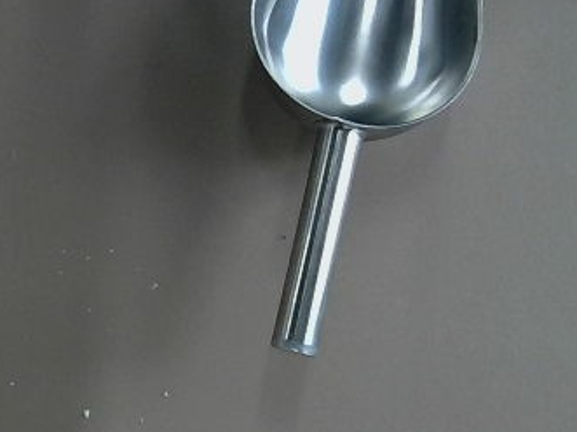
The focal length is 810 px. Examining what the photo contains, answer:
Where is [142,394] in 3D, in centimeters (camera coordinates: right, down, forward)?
(-6.6, 8.2, 36.1)

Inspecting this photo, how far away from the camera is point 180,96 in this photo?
374 mm

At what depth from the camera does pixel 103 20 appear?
1.220 feet

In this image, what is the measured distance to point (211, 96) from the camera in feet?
1.233

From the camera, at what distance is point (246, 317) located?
0.370 metres

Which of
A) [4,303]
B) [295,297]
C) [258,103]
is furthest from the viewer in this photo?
[258,103]

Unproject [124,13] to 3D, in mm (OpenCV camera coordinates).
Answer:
(-77, -95, 373)

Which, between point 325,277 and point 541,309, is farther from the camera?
point 541,309

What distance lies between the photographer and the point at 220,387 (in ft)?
1.201

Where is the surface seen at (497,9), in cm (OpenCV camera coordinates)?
(9.8, -9.7, 39.7)

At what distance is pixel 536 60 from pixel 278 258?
0.154m

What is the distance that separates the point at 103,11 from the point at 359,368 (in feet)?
0.670

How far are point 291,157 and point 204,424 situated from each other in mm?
129

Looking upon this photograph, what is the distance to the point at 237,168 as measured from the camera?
0.375 metres

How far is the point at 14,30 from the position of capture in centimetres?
36.6

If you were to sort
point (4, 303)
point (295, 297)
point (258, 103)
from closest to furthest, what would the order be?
point (295, 297)
point (4, 303)
point (258, 103)

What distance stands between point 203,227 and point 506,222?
0.462 feet

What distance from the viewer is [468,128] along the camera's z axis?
1.280 ft

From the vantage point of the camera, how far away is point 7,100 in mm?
363

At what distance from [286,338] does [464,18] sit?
15.9 centimetres

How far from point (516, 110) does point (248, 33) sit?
13.1cm

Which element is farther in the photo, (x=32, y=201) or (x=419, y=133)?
(x=419, y=133)
